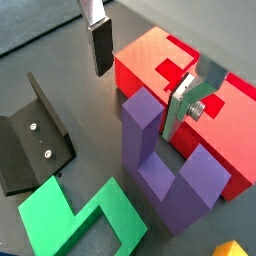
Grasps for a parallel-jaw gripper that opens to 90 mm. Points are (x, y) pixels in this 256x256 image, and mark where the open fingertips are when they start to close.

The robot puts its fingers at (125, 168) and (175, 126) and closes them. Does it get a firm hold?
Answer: Yes

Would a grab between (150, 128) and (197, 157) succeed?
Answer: No

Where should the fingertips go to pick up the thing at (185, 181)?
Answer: [[125, 173], [173, 117]]

